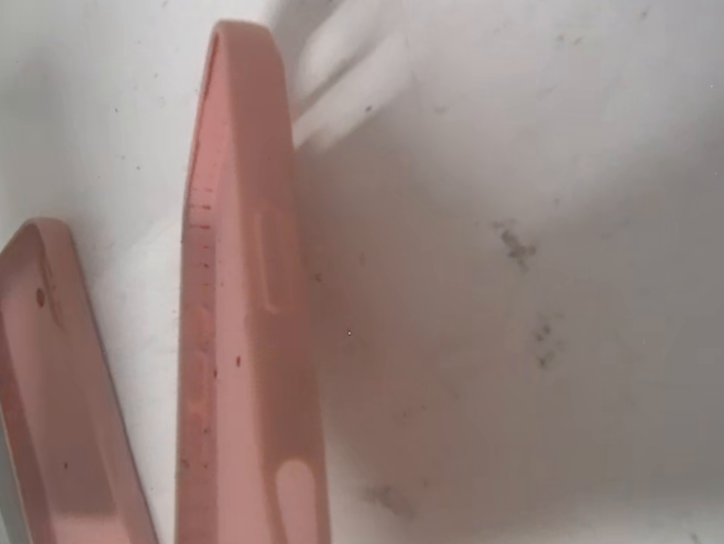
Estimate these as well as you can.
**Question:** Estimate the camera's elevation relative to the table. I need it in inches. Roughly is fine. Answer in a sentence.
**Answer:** It's 4 inches up.

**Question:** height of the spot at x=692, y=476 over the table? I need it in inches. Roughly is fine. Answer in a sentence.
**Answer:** It's 0 inches up.

